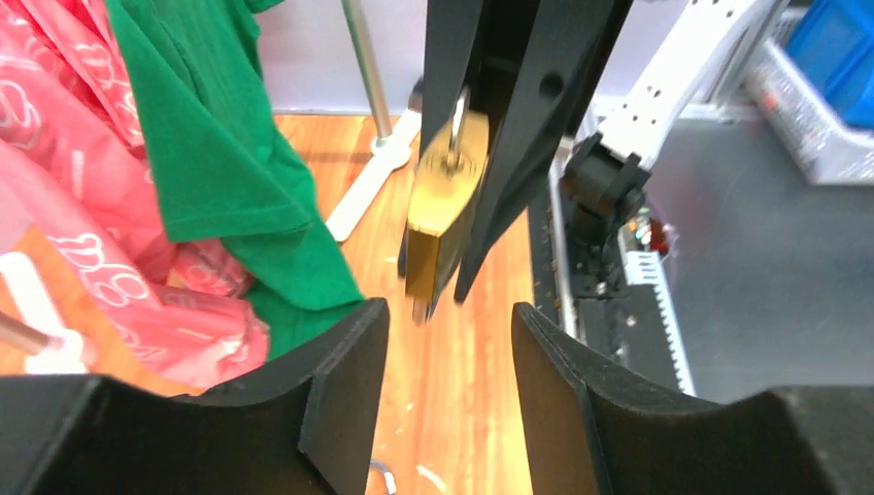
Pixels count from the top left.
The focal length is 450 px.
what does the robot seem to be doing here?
reaching for or handling a gold-coloured block
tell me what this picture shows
a gripper with black fingers is over an orange-brown wooden surface, with a gold-coloured block between dark pieces in front of it, pink and green fabric on the left, and a grey surface with a white basket and something blue on the right.
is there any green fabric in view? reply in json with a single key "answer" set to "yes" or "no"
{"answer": "yes"}
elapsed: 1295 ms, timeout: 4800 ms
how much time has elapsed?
1295 ms
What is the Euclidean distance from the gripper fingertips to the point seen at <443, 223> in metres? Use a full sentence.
From the end effector fingertips to the point seen at <443, 223> it is 0.045m.
